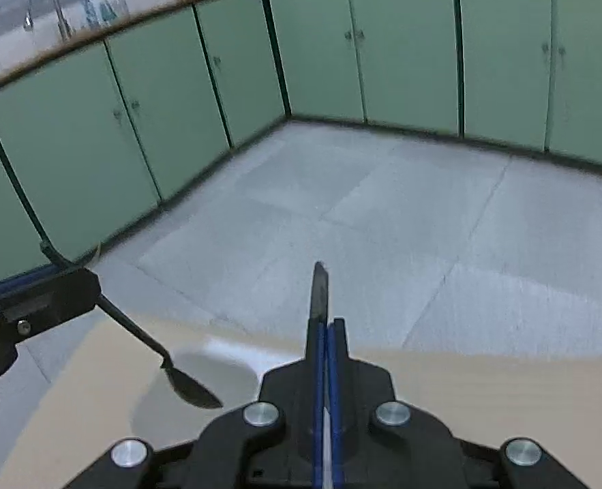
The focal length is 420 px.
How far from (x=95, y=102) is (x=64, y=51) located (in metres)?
0.223

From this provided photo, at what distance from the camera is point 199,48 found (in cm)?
157.4

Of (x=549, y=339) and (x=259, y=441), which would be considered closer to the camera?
(x=259, y=441)

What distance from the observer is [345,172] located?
1.654 metres

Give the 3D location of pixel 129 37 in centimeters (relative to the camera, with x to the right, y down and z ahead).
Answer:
(-63.7, -74.2, 130.2)

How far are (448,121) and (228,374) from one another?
1.629 meters

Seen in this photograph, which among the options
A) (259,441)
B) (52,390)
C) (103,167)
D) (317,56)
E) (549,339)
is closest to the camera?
(259,441)

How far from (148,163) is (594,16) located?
1710 mm

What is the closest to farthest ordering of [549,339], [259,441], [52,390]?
1. [259,441]
2. [52,390]
3. [549,339]

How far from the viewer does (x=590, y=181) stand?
1294 mm

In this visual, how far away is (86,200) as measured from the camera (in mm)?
1381

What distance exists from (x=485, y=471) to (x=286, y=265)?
3.976 ft

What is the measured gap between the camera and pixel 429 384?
32.3cm

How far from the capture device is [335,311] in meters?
1.095

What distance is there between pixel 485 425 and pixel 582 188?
1.371 m

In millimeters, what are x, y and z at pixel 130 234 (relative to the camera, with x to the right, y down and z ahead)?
(-682, -35, 1582)

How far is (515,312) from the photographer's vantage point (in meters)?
0.957

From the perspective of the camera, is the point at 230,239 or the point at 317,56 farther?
the point at 317,56

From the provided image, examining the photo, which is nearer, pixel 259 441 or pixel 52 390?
pixel 259 441

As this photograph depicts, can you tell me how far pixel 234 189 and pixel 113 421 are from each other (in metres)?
1.418

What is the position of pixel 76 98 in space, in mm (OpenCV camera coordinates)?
(-778, -489, 1226)

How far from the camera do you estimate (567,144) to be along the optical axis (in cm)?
132.8

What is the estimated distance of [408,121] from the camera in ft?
5.692
